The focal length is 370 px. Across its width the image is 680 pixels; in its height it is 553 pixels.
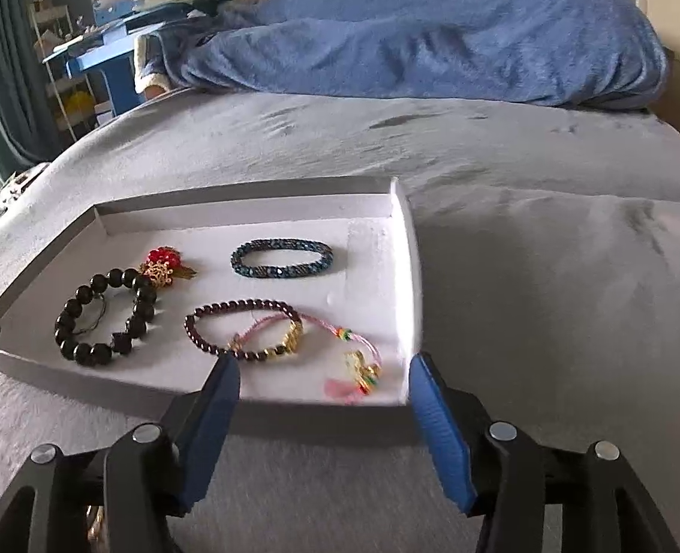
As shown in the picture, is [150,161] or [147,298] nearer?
[147,298]

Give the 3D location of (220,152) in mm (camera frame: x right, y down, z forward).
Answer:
(-162, -168, 464)

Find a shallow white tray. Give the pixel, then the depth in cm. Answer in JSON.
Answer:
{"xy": [410, 243], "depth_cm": 19.9}

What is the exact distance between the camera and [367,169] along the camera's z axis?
378 millimetres

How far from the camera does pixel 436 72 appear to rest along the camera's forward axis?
698 mm

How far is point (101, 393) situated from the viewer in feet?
0.484

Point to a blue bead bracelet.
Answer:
(280, 259)

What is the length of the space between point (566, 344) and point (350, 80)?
76.3 cm

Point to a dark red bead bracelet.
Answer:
[242,328]

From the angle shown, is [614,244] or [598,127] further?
[598,127]

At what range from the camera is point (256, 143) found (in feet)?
1.548

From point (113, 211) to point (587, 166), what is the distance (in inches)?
20.88

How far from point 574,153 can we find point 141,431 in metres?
0.521

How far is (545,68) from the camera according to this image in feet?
1.951

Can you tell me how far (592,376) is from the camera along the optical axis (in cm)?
15.5

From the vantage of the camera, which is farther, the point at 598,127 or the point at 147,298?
the point at 598,127

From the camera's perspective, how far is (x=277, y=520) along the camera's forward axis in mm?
122

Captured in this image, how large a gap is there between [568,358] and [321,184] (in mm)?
208

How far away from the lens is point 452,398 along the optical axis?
91 millimetres

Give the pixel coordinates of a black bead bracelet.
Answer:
[107,316]

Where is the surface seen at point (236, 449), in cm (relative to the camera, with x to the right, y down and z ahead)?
(-4.6, 7.8, 14.9)
